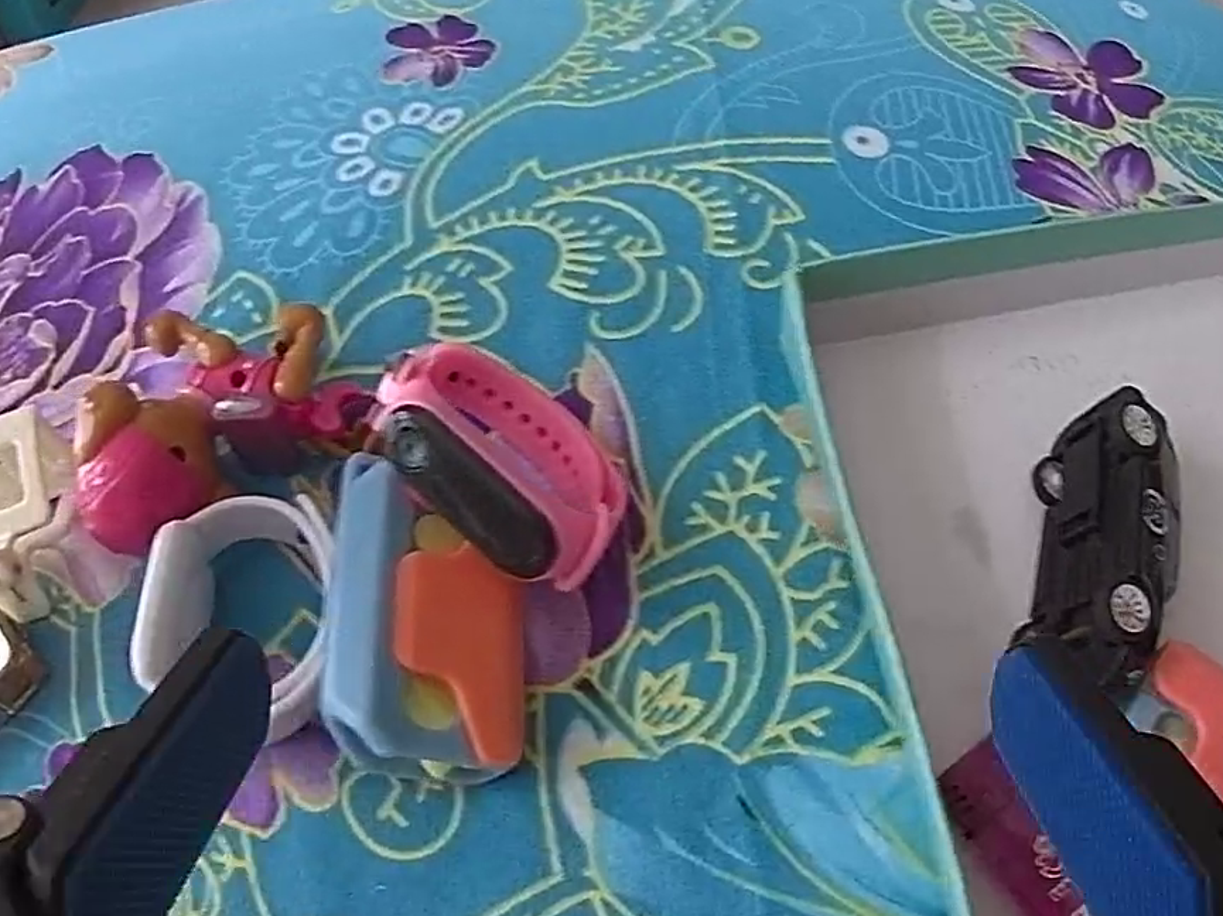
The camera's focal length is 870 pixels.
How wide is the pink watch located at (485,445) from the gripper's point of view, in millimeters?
Approximately 60 millimeters
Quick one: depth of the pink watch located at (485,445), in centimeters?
Approximately 17.2 centimeters
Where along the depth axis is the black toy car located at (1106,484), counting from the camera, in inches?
Approximately 6.6 inches
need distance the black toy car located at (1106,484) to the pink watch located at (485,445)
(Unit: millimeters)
Approximately 134 millimeters
